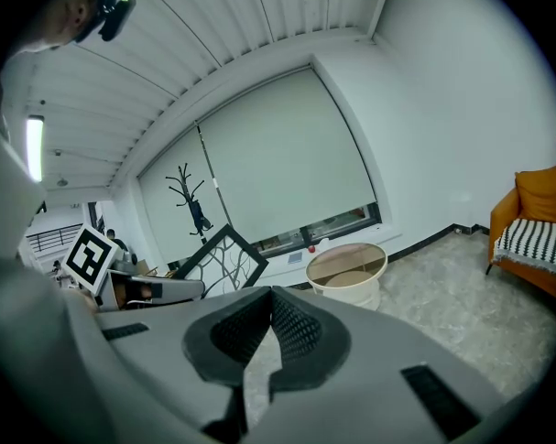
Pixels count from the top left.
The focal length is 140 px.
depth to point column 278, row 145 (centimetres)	144
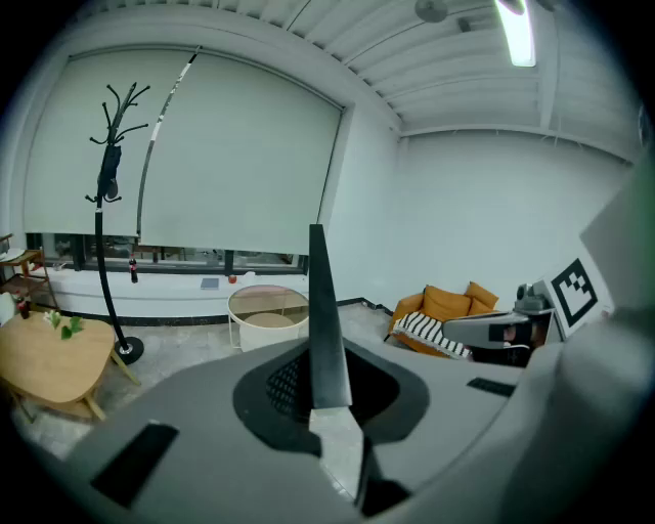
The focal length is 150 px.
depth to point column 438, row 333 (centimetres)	115
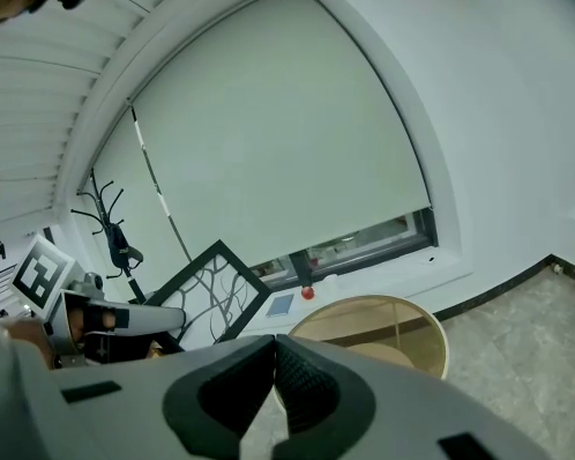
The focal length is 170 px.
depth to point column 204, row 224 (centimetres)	119
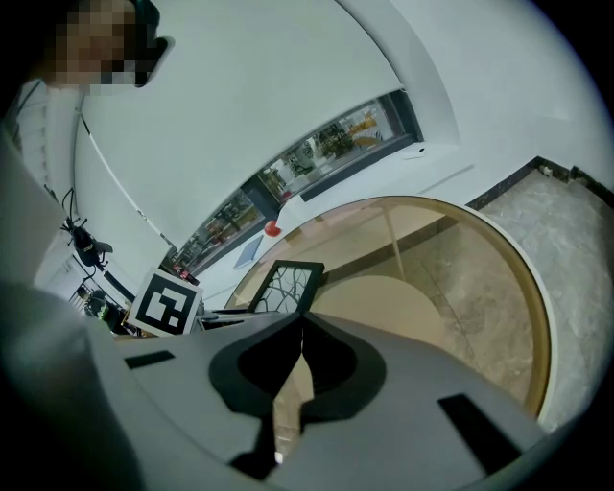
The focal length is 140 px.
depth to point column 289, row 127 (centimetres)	50
